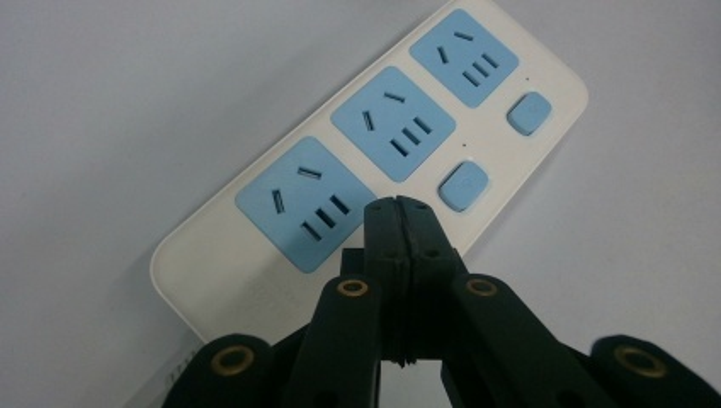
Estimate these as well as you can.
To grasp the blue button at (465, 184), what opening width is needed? 1.2 centimetres.
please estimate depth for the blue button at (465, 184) 12.7 centimetres.
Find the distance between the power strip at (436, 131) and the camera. 13.2 centimetres.
